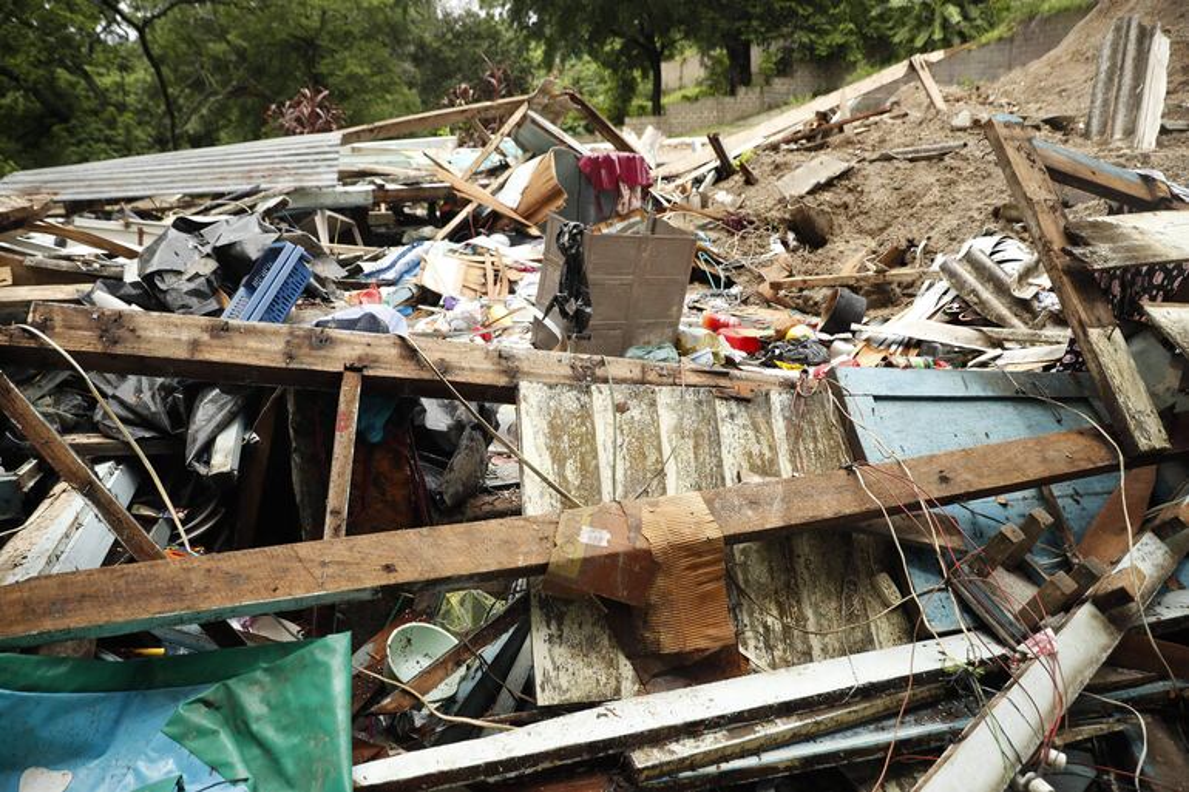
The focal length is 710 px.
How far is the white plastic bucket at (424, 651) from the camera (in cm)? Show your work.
Endpoints: (429, 623), (429, 702)
Actual span ≈ 29.6 cm
Span in the image = 702 − 623 = 79 px
Depth = focal length × actual span ÷ span in the image = 710 × 29.6 ÷ 79 = 266.0 cm
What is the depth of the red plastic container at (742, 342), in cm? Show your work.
Endpoints: (719, 335), (761, 340)
Actual span ≈ 30.2 cm
Span in the image = √((761 − 719)² + (340 − 335)²) = 42 px
Depth = focal length × actual span ÷ span in the image = 710 × 30.2 ÷ 42 = 510.5 cm
